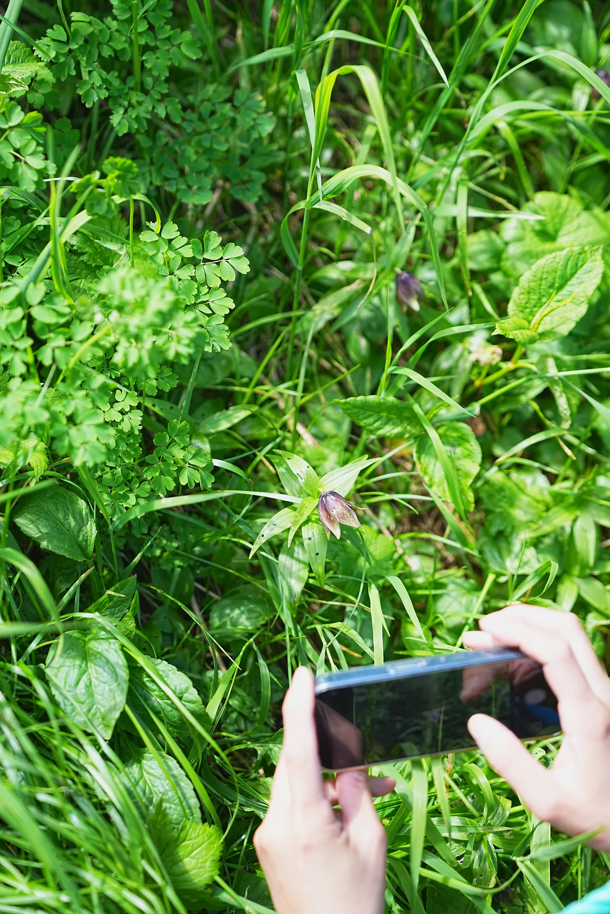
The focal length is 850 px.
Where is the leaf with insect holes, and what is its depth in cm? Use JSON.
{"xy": [553, 295], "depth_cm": 66.3}
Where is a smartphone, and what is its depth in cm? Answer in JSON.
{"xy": [427, 706], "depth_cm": 48.7}
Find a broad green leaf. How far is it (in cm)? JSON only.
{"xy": [89, 678], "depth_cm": 51.0}
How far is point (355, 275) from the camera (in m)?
0.719
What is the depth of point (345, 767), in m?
0.471
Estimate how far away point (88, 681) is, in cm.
50.9
